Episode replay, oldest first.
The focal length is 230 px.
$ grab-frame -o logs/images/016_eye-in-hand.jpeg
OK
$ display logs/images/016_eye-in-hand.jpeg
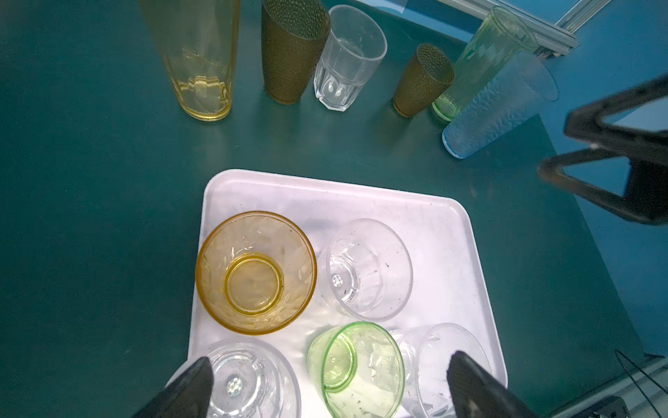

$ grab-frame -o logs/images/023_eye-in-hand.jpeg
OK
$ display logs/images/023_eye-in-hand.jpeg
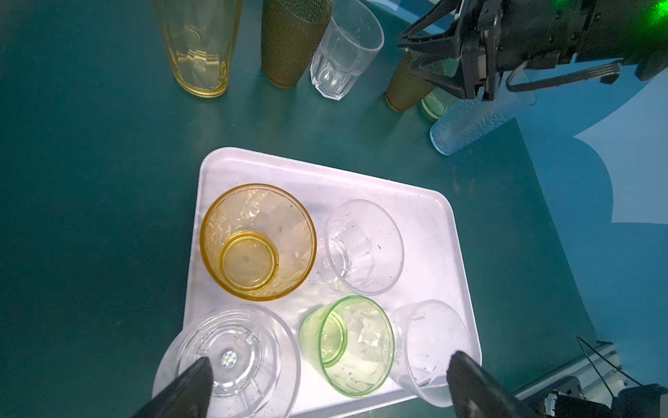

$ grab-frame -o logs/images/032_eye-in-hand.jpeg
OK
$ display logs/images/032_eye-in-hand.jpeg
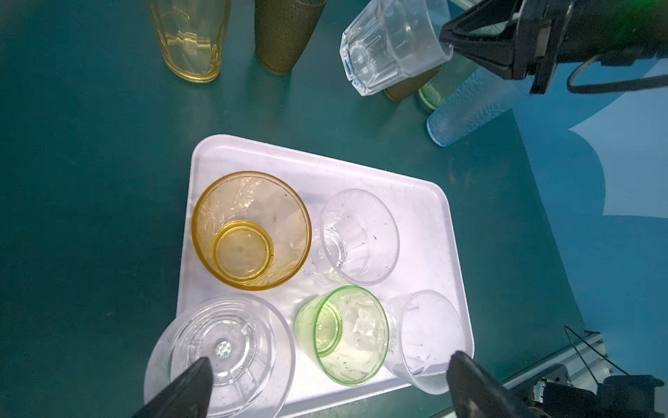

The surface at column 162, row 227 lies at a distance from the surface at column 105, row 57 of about 16.6 cm.
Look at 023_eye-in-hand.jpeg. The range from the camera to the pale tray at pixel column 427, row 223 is 37.7 cm.
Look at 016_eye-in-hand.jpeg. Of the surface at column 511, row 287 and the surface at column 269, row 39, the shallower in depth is the surface at column 269, row 39.
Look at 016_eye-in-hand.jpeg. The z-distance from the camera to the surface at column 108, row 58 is 26.3 cm.
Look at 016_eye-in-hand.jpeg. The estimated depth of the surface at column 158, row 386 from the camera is 19.7 cm.
